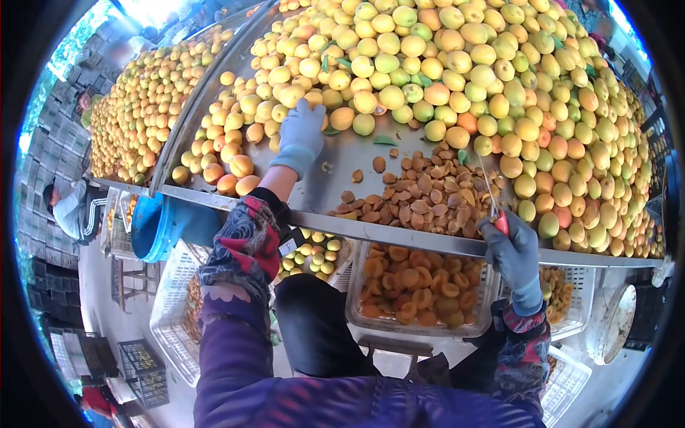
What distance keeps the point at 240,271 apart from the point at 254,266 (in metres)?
0.019

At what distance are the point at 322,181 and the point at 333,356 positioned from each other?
1.220 feet

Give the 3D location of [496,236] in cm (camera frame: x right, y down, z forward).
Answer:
(17.9, 3.6, 21.7)

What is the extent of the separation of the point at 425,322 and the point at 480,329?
14.7 cm

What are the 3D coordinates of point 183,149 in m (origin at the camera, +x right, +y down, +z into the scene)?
(-0.483, -0.169, 0.501)

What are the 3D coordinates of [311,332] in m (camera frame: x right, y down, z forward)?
(-0.057, 0.203, 0.308)

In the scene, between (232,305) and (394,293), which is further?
(394,293)

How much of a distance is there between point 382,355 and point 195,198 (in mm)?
745

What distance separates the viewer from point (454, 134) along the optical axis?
0.362 meters

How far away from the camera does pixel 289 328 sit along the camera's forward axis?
311 mm

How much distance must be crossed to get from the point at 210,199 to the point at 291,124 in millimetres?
233

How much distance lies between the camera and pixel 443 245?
0.984 feet

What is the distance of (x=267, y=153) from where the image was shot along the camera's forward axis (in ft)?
1.549

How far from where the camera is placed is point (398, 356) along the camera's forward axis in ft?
2.028

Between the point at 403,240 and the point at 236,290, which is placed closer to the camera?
the point at 236,290

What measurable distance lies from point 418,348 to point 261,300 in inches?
25.47

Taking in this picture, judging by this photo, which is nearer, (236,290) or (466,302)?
(236,290)

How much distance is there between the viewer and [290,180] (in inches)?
13.19

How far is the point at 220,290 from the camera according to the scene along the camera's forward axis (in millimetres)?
196

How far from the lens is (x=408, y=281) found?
49.1 centimetres

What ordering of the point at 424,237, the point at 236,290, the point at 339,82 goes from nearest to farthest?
the point at 236,290 < the point at 424,237 < the point at 339,82

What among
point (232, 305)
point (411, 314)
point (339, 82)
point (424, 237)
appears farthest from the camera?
point (411, 314)

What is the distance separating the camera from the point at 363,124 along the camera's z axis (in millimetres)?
402
